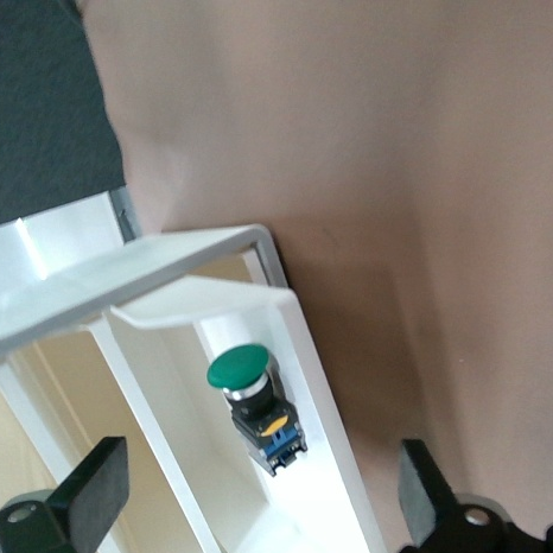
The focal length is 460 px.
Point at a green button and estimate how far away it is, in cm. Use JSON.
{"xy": [239, 367], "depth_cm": 27.0}
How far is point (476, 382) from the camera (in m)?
0.261
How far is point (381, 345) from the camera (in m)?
0.327
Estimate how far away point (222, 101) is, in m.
0.374
